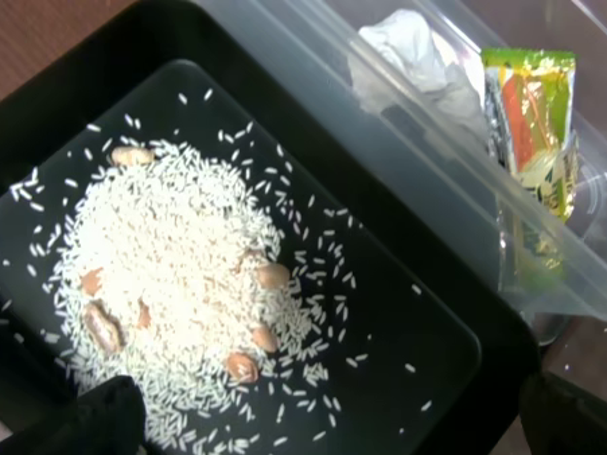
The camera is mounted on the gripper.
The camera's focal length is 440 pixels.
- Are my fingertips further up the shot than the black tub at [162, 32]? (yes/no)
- no
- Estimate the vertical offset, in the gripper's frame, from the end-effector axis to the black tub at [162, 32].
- 0.071 metres up
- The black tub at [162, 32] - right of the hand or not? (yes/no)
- no
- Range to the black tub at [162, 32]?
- ~0.227 metres
